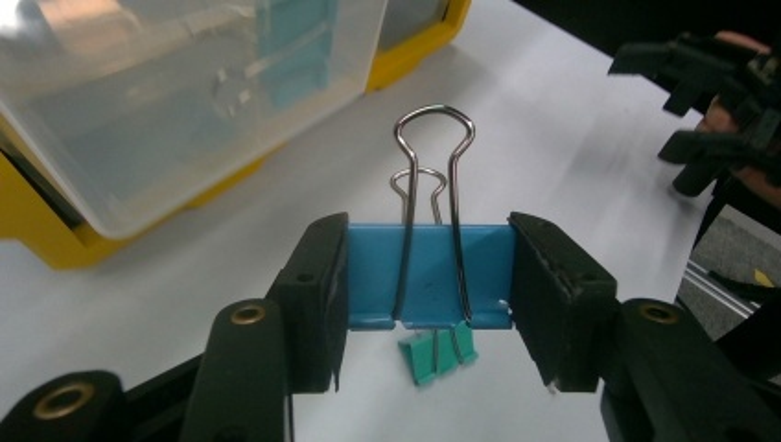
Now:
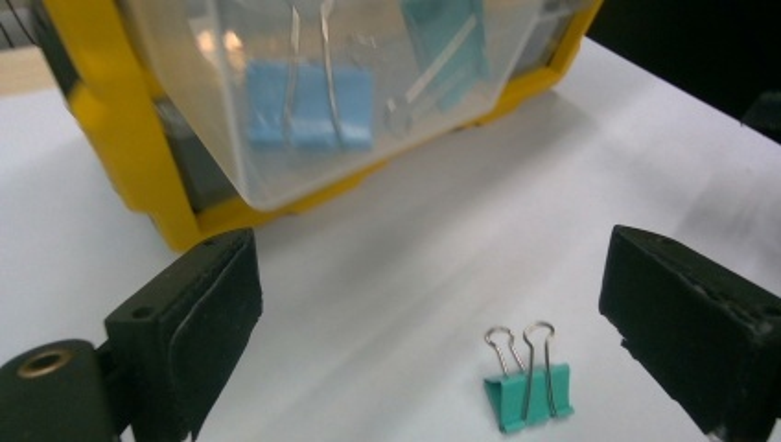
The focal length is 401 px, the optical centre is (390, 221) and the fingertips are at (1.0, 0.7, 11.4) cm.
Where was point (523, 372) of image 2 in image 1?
[430, 332]
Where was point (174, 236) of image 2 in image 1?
[52, 256]
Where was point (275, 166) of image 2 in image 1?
[139, 180]
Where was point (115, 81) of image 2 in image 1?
out of view
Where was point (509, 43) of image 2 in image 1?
[368, 25]
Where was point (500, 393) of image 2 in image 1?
[410, 354]
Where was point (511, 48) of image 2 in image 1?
[372, 29]
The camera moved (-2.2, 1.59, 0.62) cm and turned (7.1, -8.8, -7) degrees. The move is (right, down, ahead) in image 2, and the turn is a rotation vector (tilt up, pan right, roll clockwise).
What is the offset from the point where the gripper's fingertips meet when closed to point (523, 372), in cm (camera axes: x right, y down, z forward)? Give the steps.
Same point in image 1: (430, 332)
Lens distortion: small
With the camera's turn undone = (430, 332) rotated by (-7.1, 8.8, 7) degrees = (479, 400)
Disparity in x = 479 - 523 = -44 px
Pixels from centre = 479 - 390 = 89 px
Depth = (focal length · move right - pixels from centre · move ahead) / disparity = (401 · (-2.2) - 89 · 0.62) / (-44) = (-882.2 - 55.18) / (-44) = -937.38 / (-44) = 21.3 cm
Right of the camera = (x - centre x) · depth / focal length = (523 - 390) · 21.3 / 401 = 7.1 cm
Down from the camera = (y - centre y) · depth / focal length = (372 - 221) · 21.3 / 401 = 8.0 cm
From the fingertips = (right, down, depth) - fingertips = (7.1, 8.0, 21.3) - (1.0, 0.7, 11.4) = (6.1, 7.3, 9.9) cm
Between the fingers? no
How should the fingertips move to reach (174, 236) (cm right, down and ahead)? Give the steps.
Same point in image 1: (52, 256)
Lens distortion: small
With the camera's turn undone = (52, 256) rotated by (-7.1, 8.8, 7) degrees = (138, 266)
Disparity in x = 138 - 174 = -36 px
Pixels from centre = 138 - 390 = -252 px
Depth = (focal length · move right - pixels from centre · move ahead) / disparity = (401 · (-2.2) - (-252) · 0.62) / (-36) = (-882.2 - (-156.24)) / (-36) = -725.96 / (-36) = 20.2 cm
Right of the camera = (x - centre x) · depth / focal length = (174 - 390) · 20.2 / 401 = -10.9 cm
Down from the camera = (y - centre y) · depth / focal length = (236 - 221) · 20.2 / 401 = 0.8 cm
From the fingertips = (right, down, depth) - fingertips = (-10.9, 0.8, 20.2) - (1.0, 0.7, 11.4) = (-11.9, 0.1, 8.8) cm
Between the fingers? no
